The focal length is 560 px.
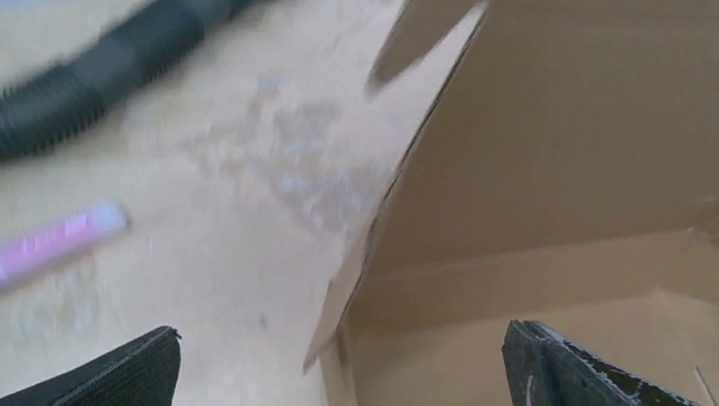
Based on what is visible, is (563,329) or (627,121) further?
(563,329)

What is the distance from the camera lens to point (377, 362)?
341 mm

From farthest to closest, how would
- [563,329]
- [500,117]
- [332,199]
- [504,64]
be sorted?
[332,199], [563,329], [500,117], [504,64]

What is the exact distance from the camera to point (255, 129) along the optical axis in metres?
0.431

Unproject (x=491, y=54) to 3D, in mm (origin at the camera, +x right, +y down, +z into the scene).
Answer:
(37, -41, 157)

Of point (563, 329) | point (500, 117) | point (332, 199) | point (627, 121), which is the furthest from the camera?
point (332, 199)

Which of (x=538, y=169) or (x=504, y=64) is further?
(x=538, y=169)

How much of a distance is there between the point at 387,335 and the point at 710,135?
0.674 feet

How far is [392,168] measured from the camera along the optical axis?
430 millimetres

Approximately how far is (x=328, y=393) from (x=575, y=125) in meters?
0.209

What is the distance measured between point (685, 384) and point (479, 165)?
269mm

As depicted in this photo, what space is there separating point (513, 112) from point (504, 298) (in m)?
0.187

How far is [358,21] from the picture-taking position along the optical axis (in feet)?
1.706

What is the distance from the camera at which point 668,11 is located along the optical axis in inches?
6.22

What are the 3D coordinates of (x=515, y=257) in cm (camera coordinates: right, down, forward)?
(8.9, 3.1, 31.5)

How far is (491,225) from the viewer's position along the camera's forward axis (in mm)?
270

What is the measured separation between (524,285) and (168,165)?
10.08 inches

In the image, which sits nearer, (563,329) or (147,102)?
(563,329)

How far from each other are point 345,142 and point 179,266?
0.157 m

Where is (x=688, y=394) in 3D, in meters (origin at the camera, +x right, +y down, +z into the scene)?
(0.222, 0.129, 0.359)

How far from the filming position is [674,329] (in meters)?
0.386

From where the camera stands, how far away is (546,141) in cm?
20.8

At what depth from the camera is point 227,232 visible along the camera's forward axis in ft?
1.241
